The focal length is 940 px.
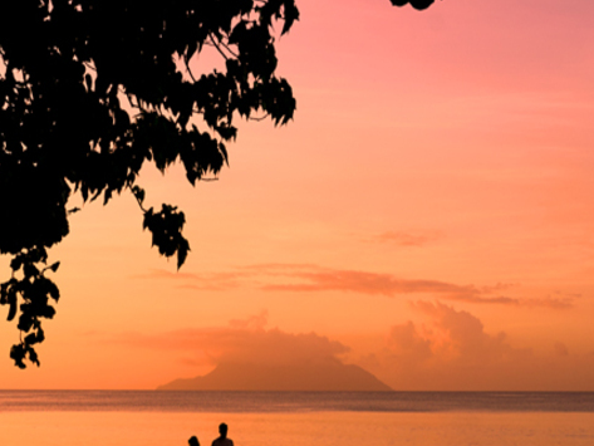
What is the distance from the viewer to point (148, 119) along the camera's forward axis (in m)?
7.32

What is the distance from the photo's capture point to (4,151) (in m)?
6.51

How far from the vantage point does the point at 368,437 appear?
66.3 m

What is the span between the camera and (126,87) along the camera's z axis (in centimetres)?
683

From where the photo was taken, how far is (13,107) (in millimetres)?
6766

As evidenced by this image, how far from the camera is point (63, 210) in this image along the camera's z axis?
6.53 meters

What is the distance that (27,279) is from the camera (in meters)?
7.96

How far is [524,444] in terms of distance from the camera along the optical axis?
60689mm
